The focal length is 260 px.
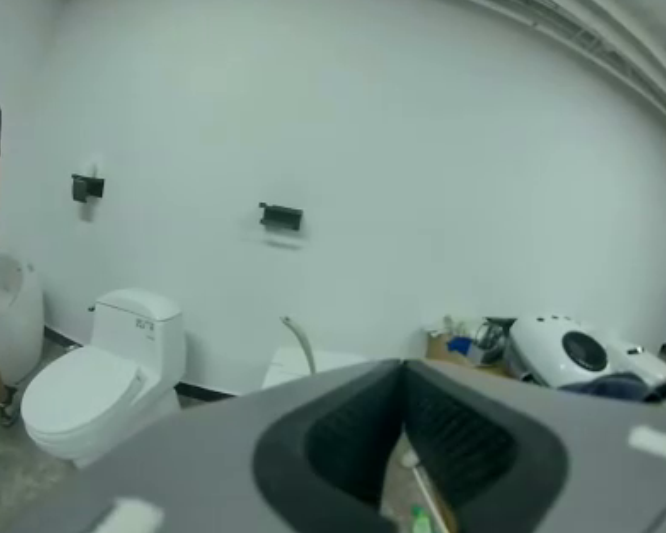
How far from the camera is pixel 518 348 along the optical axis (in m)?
0.782

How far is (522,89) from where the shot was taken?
0.989m

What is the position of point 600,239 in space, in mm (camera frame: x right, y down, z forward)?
(1780, -134, 1132)

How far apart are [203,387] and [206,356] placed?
0.216 meters

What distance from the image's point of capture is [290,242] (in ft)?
4.028

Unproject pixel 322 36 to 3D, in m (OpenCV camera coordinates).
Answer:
(-0.116, -1.144, 1.015)

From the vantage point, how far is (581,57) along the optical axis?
0.876 m

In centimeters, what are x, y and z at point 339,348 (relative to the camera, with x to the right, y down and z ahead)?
(2.7, 42.3, 132.5)

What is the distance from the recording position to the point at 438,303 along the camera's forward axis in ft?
4.088

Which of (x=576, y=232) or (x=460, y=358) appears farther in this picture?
(x=576, y=232)

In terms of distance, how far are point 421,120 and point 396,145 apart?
19.3 centimetres

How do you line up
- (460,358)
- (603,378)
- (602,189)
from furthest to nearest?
(602,189)
(460,358)
(603,378)

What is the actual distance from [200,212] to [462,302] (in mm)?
1406

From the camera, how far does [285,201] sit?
1.191m

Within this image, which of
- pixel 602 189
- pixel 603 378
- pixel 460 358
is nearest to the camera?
pixel 603 378

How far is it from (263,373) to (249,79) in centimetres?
150.1

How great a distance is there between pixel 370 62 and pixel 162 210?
50.30 inches

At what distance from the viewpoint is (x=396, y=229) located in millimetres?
1183

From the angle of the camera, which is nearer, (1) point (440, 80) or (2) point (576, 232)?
(1) point (440, 80)

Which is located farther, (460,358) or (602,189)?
(602,189)

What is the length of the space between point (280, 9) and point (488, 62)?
3.900 feet

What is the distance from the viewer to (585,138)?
3.302ft

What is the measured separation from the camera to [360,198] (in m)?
1.166
